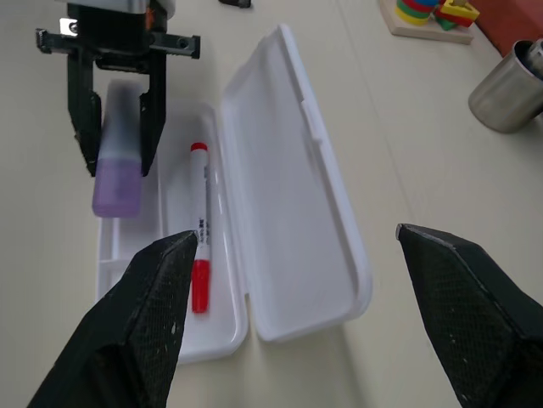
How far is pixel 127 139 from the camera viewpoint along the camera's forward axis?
20.9 centimetres

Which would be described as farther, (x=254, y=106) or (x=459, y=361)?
(x=254, y=106)

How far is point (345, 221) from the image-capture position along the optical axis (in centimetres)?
15.0

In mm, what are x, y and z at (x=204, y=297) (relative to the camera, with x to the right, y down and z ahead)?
(-42, 60, 217)

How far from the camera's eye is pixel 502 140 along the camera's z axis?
1.307ft

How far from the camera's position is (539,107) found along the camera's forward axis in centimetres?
36.4

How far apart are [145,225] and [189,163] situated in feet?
0.208

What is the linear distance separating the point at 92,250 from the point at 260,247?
112 mm

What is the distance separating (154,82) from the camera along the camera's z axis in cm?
20.6

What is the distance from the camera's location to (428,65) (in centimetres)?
43.3

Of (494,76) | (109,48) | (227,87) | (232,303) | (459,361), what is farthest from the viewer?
(494,76)

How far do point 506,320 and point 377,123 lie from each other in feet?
1.052

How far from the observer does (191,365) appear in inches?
7.98

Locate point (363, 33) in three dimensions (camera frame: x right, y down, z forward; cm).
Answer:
(12.5, -22.4, 43.3)

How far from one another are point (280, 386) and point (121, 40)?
224 mm

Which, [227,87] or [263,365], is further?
[227,87]

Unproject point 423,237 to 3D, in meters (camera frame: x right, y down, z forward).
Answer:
(0.041, 0.009, 0.087)

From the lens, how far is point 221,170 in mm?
274

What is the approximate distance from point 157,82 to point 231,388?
0.194 meters

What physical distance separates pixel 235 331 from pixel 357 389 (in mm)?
91

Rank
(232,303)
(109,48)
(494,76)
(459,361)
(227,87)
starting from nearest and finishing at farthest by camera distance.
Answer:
(459,361)
(109,48)
(232,303)
(227,87)
(494,76)

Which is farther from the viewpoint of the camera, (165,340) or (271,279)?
(271,279)

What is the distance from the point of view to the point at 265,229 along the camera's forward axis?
0.224m
